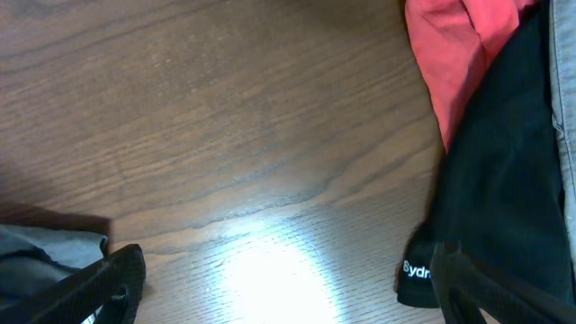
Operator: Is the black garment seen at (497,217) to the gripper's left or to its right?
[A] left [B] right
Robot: [B]
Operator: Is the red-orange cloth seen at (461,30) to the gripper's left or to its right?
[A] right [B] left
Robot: [A]
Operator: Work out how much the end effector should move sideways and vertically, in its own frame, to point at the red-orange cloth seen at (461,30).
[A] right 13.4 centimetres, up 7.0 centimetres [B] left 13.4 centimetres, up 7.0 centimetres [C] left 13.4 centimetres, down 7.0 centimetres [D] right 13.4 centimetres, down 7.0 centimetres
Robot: [A]
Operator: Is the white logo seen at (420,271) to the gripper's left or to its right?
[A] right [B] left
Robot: [A]
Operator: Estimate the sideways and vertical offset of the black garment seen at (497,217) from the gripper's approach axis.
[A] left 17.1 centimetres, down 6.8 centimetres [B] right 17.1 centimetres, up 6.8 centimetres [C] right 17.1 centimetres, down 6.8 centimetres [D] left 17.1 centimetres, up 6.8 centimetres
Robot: [C]
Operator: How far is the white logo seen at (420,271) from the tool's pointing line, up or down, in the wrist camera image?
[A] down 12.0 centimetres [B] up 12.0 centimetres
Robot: [A]
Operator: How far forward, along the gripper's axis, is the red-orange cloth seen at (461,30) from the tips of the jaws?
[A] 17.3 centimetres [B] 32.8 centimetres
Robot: [A]
